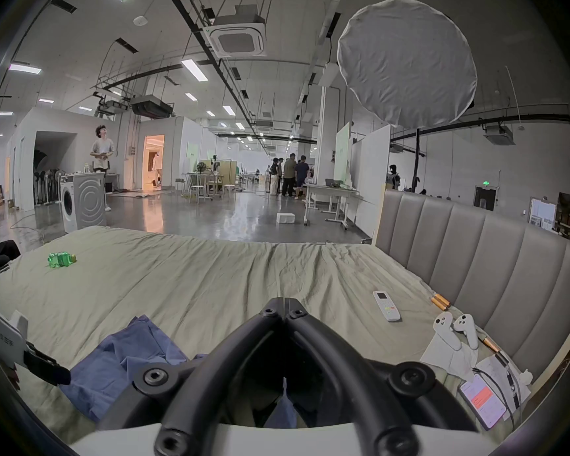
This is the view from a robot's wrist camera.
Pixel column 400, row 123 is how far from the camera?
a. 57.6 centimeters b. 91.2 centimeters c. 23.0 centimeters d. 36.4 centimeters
b
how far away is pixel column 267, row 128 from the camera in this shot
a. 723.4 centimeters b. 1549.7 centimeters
a
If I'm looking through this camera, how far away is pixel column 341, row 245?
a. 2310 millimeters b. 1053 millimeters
b
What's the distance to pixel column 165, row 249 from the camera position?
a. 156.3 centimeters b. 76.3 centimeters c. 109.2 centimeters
b
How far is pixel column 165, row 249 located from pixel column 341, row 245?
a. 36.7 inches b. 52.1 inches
a
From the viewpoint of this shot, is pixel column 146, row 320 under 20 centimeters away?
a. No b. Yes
a
